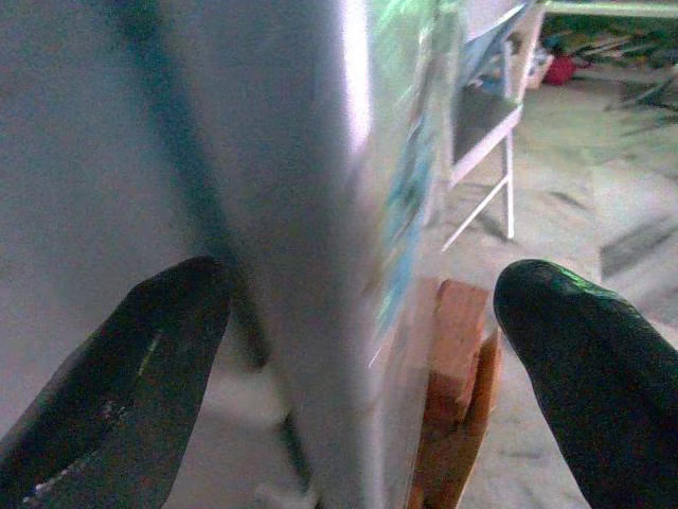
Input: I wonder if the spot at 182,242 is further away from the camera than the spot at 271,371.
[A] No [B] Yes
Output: [A] No
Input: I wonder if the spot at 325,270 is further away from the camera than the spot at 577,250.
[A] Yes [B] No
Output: [B] No
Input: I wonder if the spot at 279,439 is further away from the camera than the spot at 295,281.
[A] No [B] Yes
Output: [B] Yes
